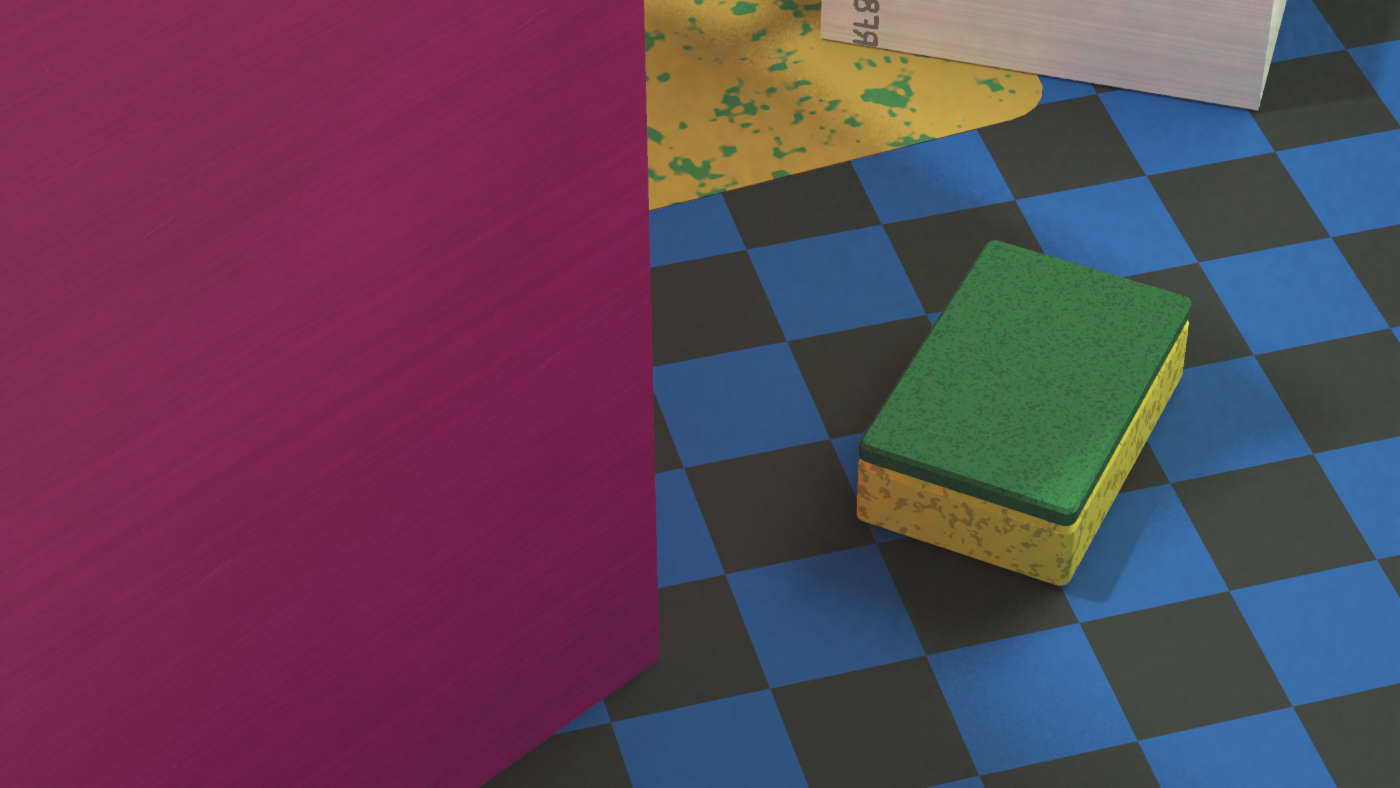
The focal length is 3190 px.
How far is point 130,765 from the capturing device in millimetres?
641

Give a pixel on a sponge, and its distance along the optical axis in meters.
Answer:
(1023, 411), 0.790 meters

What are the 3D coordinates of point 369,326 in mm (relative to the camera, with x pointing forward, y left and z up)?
(625, 65, 13)

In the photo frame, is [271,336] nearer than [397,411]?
Yes

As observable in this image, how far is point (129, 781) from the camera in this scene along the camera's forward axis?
64.4cm

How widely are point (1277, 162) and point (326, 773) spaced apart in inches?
14.03

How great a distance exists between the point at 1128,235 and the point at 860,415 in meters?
0.105

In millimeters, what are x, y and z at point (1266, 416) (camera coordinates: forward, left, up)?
(828, -147, -6)

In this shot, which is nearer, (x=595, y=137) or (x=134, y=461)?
(x=134, y=461)

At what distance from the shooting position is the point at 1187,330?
2.709 ft

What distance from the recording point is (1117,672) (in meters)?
0.764

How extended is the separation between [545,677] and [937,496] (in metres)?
0.112

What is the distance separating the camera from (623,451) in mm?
711

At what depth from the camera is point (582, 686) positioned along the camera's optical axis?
29.48 inches

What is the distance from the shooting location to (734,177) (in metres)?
0.901

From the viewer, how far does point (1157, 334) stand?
2.659 feet

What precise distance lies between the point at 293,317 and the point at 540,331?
0.073 meters

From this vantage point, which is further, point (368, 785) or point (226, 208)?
point (368, 785)
